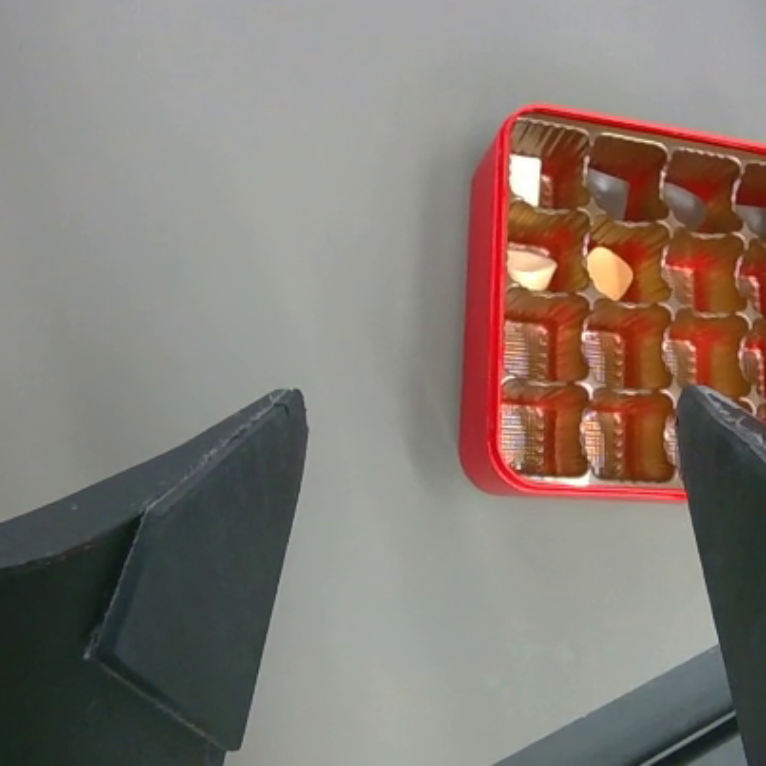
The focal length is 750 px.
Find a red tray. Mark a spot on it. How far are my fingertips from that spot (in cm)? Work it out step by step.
Where the fingertips would meet: pixel (489, 407), depth ≈ 14.9 cm
Red tray: pixel (723, 225), depth ≈ 40.4 cm
Forward = object depth − fingertip depth = 40.4 − 14.9 = 25.5 cm
Right of the fingertips ≈ 12.9 cm
Down from the fingertips ≈ -6.6 cm
Distance = √(forward² + right² + down²) = √(25.5² + 12.9² + (-6.6)²) = 29.3 cm
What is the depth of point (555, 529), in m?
0.367
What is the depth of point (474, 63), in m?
0.421
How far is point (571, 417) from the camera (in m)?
0.368
